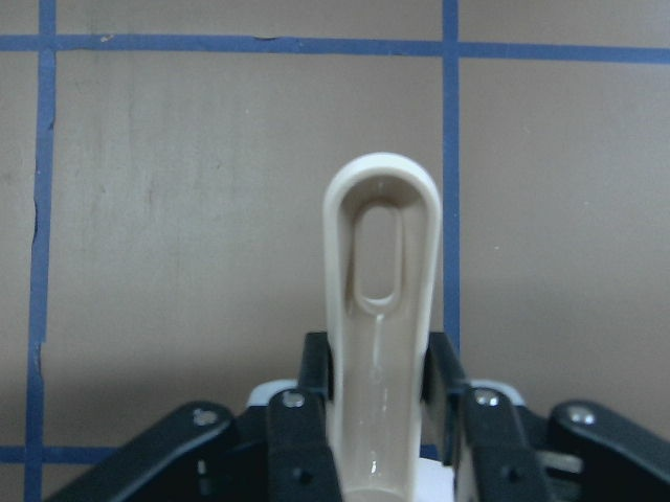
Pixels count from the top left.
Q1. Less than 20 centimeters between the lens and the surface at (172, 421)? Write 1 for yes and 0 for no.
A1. 1

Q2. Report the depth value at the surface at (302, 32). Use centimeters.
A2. 29.8

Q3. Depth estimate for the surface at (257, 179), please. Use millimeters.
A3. 287

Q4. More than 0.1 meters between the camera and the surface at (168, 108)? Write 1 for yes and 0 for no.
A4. 1

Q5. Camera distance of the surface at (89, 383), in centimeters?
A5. 27.3

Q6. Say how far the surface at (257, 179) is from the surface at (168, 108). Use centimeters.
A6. 7.0

